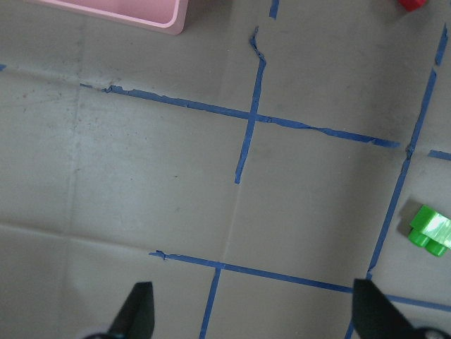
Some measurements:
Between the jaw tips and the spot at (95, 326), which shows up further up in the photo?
The jaw tips are further up in the photo.
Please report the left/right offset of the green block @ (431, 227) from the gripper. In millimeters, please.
For the green block @ (431, 227): 283 millimeters to the right.
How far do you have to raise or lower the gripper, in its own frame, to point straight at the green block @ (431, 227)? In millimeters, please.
The up/down move of the end effector in its own frame that lines it up with the green block @ (431, 227) is 61 millimeters down.
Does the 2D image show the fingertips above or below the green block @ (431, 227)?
In the 2D image, the fingertips are below the green block @ (431, 227).
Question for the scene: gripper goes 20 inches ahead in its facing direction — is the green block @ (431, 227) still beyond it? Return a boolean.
False
